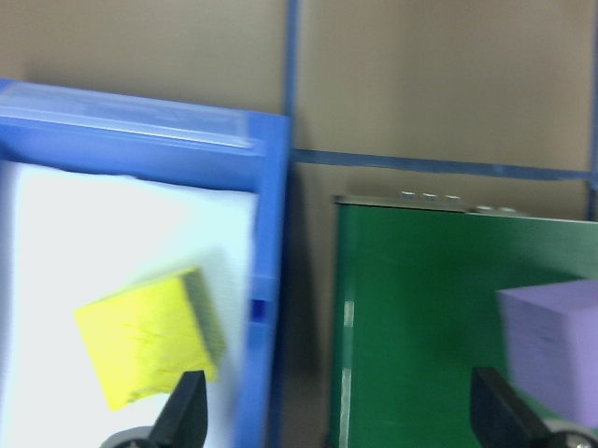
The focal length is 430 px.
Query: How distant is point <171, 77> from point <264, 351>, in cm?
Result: Roughly 22.5 cm.
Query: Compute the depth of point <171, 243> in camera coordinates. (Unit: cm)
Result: It's roughly 28.7 cm from the lens.
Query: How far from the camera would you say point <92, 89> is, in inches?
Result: Maybe 12.5 in.
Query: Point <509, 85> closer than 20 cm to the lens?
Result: no
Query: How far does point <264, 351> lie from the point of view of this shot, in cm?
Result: About 18.8 cm from the camera.
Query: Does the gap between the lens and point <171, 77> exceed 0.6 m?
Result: no
